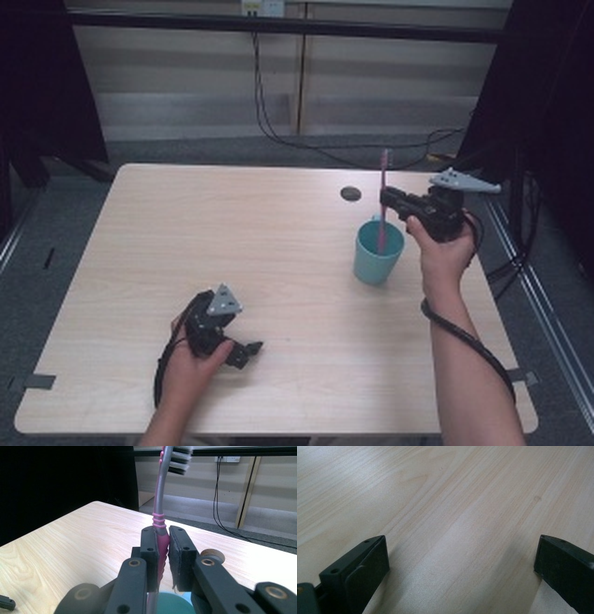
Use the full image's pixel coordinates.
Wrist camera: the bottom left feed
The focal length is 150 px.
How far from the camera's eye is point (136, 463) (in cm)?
170.7

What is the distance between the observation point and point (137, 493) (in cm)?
150.7

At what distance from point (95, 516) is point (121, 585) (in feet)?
1.786

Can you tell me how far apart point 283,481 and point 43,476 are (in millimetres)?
1568

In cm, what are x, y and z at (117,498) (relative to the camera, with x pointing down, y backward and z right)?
(-28.4, -137.0, -26.9)

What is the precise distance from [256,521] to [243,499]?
1.141 ft

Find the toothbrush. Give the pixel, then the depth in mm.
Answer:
[160,516], 96 mm

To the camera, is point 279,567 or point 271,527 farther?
point 271,527

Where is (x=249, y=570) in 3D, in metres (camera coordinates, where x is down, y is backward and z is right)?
(0.077, -0.287, 0.193)

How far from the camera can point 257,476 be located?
113.3cm

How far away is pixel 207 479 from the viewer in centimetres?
136.2

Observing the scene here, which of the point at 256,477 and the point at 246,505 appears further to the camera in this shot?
the point at 246,505

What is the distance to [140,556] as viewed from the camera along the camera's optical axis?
78 millimetres

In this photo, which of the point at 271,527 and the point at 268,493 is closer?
the point at 268,493

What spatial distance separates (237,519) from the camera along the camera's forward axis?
143.1 cm

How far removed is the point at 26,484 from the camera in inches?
31.42

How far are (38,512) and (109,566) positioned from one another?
785 millimetres

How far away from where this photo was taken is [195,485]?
146.0 cm
